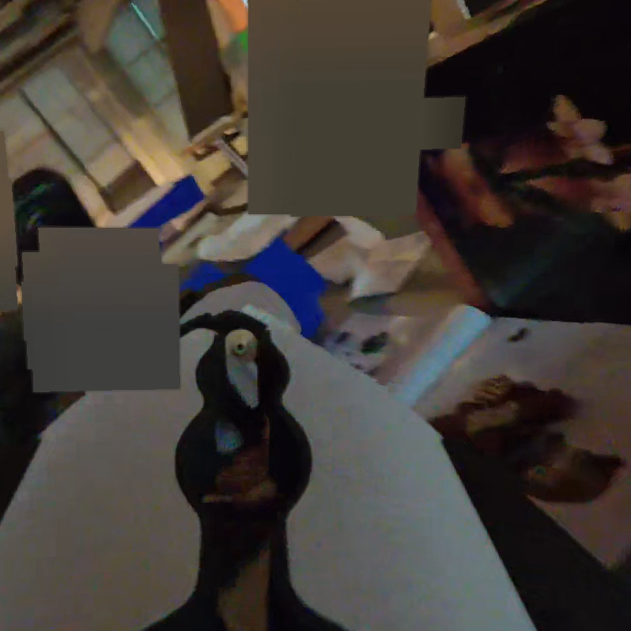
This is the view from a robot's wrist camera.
quick q: the point at (334, 451) under 60 millimetres from the cam? no
quick q: the point at (625, 128) under 600 millimetres from the cam? yes
quick q: the point at (334, 485) under 100 millimetres from the cam? yes
